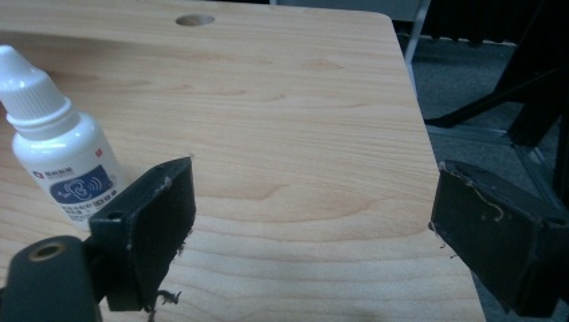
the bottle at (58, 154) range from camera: 0.11 meters.
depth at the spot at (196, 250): 0.14 meters.
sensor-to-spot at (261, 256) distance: 0.13 meters.
